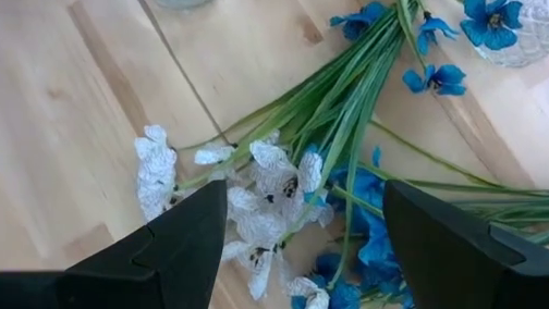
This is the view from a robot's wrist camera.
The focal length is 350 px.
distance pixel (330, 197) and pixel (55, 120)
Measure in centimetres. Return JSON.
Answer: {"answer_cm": 18.0}
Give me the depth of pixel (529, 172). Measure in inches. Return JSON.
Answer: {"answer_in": 8.1}
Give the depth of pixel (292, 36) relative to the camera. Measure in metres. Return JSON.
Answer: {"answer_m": 0.221}
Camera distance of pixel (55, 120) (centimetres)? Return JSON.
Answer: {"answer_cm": 22.4}
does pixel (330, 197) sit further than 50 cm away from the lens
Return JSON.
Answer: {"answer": false}
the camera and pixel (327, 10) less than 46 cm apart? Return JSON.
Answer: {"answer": true}
